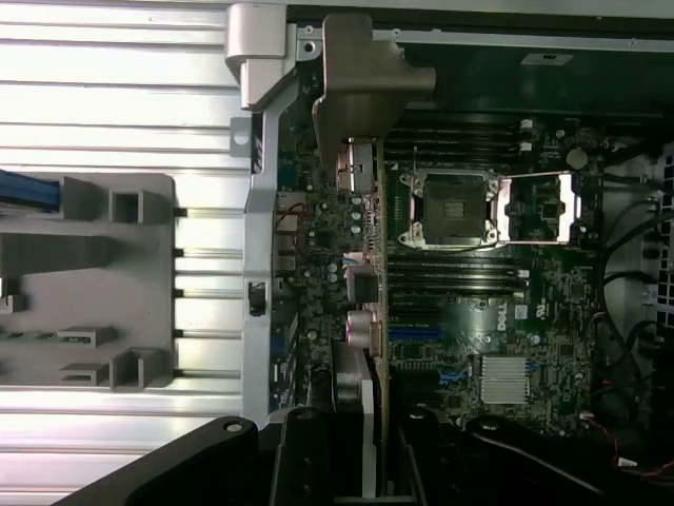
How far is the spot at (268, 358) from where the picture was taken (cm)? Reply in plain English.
About 24.0 cm.
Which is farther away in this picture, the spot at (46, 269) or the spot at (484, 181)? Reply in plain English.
the spot at (484, 181)
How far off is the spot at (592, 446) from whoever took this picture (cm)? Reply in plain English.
I'd say 39.0 cm.
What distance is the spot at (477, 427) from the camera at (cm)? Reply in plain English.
About 10.1 cm from the camera.
